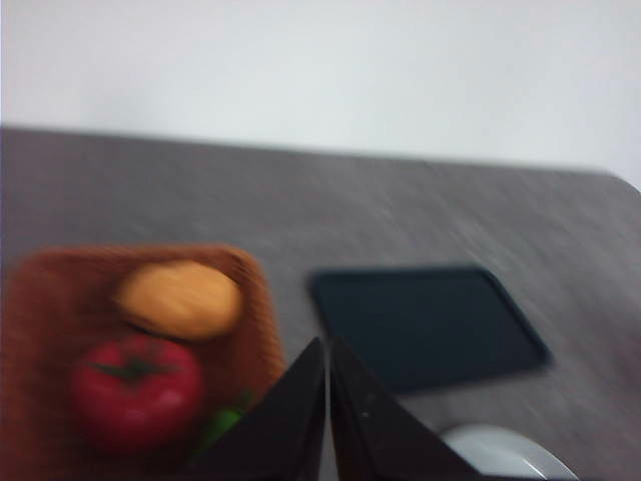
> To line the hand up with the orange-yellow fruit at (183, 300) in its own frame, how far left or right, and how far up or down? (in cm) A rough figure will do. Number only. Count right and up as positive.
-12, -10
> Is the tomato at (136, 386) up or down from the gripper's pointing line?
down
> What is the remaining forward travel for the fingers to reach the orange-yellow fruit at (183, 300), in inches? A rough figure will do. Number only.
9
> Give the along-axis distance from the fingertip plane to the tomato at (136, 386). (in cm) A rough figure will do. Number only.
14
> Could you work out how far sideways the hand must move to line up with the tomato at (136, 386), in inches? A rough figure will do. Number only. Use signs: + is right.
-5
